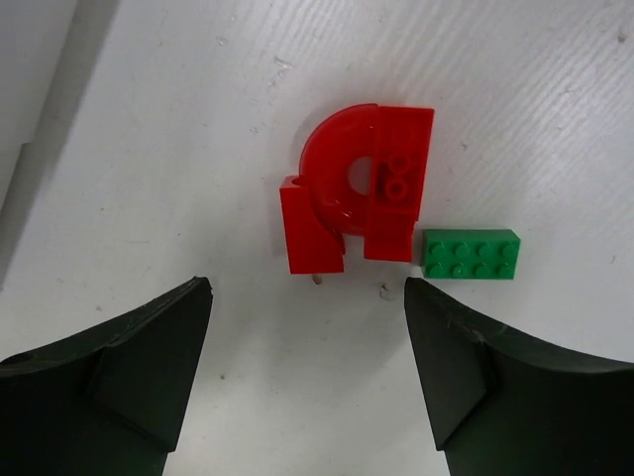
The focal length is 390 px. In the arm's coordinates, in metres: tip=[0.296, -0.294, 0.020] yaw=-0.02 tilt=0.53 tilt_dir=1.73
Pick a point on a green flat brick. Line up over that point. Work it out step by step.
Green flat brick: pixel (471, 254)
Going straight down, the gripper lands at: (306, 279)
Gap right in the image ≈ 0.059 m
Gap up in the image ≈ 0.017 m
Image right, in the arm's axes = (cos(yaw), sin(yaw)) = (cos(-0.02), sin(-0.02)) = (1.000, -0.020)
Image up, in the arm's axes = (-sin(yaw), cos(yaw)) = (0.020, 1.000)
Move = gap right × image right + gap up × image up = 0.059 × (1.000, -0.020) + 0.017 × (0.020, 1.000) = (0.059, 0.016) m
New position = tip + move = (0.296, -0.294) + (0.059, 0.016) = (0.355, -0.278) m
Distance to move = √(0.059² + 0.016²) = 0.061 m
Lined up to begin with (within 0.02 m)? 0.061 ≥ 0.02, so no
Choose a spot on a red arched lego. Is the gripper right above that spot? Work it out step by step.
Red arched lego: pixel (358, 192)
Going straight down, the gripper lands at: (306, 279)
Gap right in the image ≈ 0.019 m
Gap up in the image ≈ 0.037 m
Image right, in the arm's axes = (cos(yaw), sin(yaw)) = (cos(-0.02), sin(-0.02)) = (1.000, -0.020)
Image up, in the arm's axes = (-sin(yaw), cos(yaw)) = (0.020, 1.000)
Move = gap right × image right + gap up × image up = 0.019 × (1.000, -0.020) + 0.037 × (0.020, 1.000) = (0.020, 0.037) m
New position = tip + move = (0.296, -0.294) + (0.020, 0.037) = (0.316, -0.257) m
Distance to move = √(0.020² + 0.037²) = 0.042 m
Lined up (within 0.02 m)? 0.042 ≥ 0.02, so no
